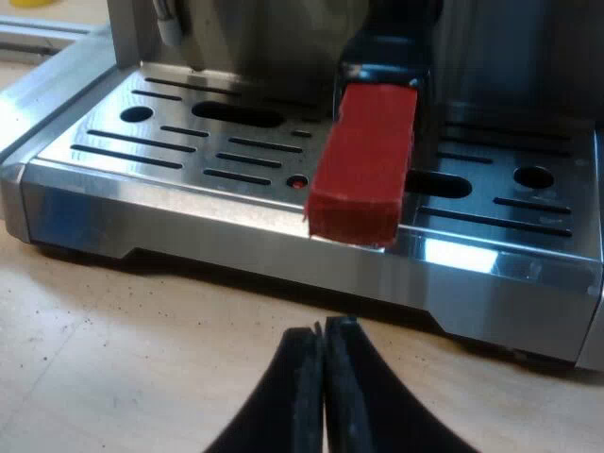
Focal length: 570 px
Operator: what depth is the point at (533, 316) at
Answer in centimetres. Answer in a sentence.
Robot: It's roughly 24.5 centimeters from the lens.
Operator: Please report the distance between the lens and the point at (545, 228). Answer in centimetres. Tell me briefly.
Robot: Approximately 25.5 centimeters.
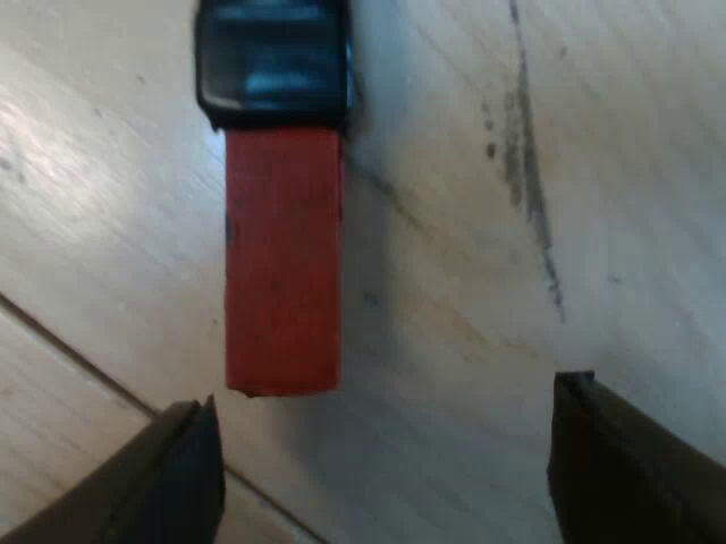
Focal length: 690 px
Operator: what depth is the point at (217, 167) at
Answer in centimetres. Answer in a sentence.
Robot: It's roughly 13.6 centimeters from the lens.
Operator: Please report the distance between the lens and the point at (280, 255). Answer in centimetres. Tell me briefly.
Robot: Approximately 11.2 centimeters.
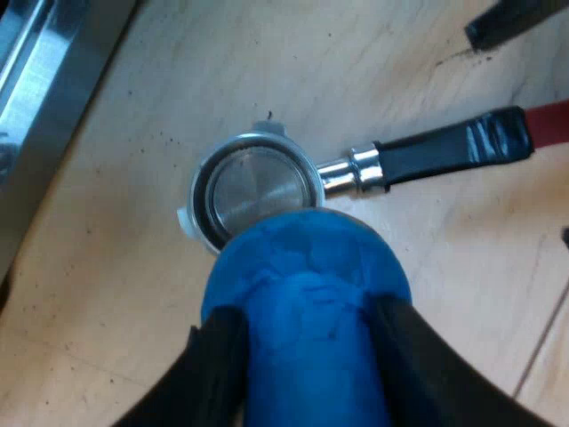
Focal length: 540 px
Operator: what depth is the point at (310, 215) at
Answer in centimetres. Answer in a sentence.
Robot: It's roughly 11.4 centimeters from the lens.
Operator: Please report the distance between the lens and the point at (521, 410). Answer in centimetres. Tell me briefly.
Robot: Approximately 7.5 centimeters.
